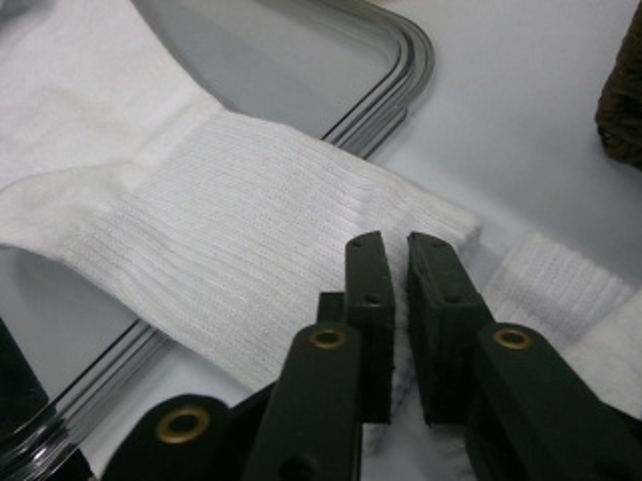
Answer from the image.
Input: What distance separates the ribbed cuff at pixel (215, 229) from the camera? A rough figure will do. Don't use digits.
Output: twelve centimetres
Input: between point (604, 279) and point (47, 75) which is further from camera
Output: point (47, 75)
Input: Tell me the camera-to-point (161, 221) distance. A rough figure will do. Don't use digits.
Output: thirteen centimetres
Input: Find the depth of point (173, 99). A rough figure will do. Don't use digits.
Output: sixteen centimetres
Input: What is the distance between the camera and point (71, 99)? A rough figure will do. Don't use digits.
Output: eighteen centimetres
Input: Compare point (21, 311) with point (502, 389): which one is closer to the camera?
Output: point (502, 389)
